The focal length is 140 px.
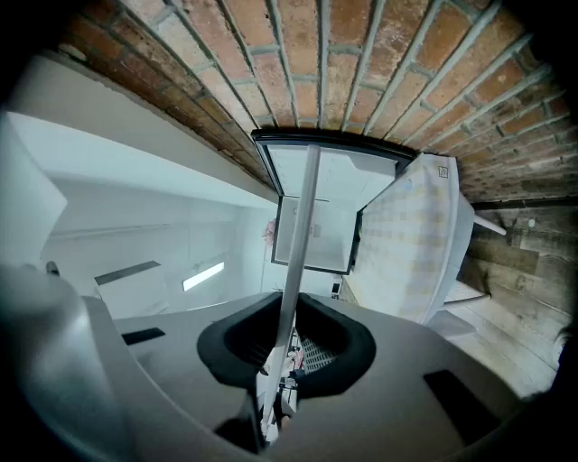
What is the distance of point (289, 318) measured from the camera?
0.293 ft

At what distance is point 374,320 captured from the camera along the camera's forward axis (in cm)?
6.0

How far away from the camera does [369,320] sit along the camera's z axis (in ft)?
0.201

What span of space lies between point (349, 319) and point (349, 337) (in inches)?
0.46

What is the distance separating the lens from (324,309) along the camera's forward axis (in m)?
0.074

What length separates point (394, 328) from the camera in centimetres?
5.1

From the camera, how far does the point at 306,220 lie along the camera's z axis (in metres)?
0.095

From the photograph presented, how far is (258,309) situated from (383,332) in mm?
69

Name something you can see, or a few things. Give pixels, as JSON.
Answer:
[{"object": "shelf", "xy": [334, 236]}]

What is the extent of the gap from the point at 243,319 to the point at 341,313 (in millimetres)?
55

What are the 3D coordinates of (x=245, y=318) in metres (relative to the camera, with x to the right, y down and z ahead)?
(-0.024, 0.048, 0.062)

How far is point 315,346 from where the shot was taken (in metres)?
0.074

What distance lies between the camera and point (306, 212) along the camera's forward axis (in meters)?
0.095

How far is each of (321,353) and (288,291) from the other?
0.048 meters

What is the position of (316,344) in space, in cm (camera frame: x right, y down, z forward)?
(1.7, 7.7, 7.4)
